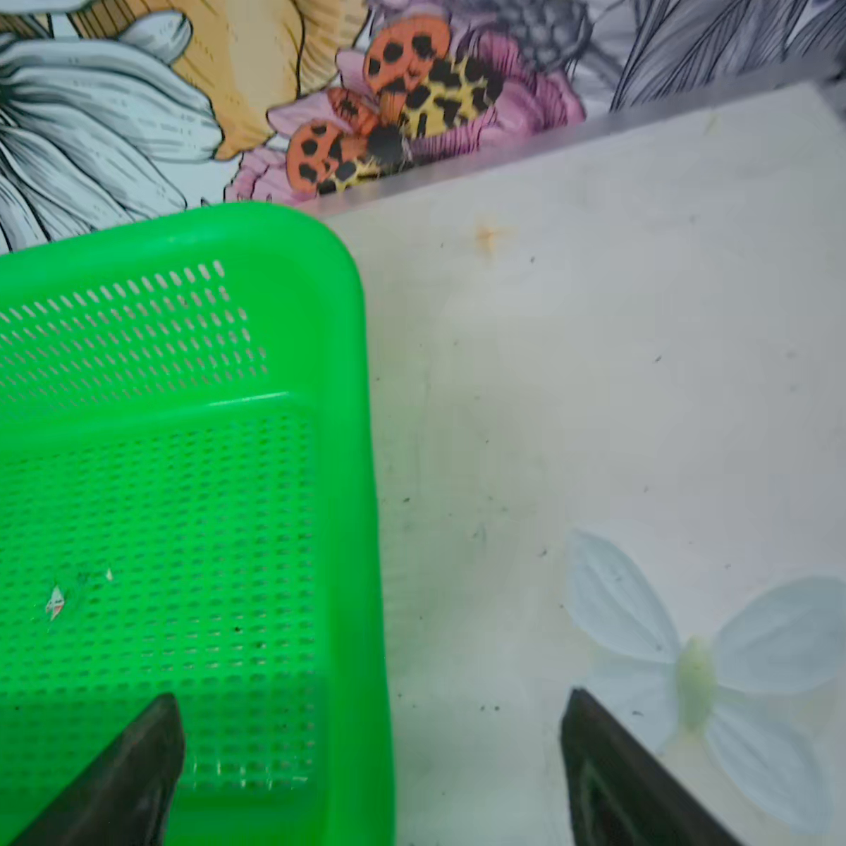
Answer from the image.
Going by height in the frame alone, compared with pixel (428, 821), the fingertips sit higher.
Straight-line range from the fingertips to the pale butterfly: 18.4 centimetres.
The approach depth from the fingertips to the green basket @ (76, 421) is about 20.9 centimetres.
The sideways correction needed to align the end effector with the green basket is 18.0 centimetres to the left.
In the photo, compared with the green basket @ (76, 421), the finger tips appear lower.
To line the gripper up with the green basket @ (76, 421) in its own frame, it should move 18.0 centimetres to the left and 3.1 centimetres down.
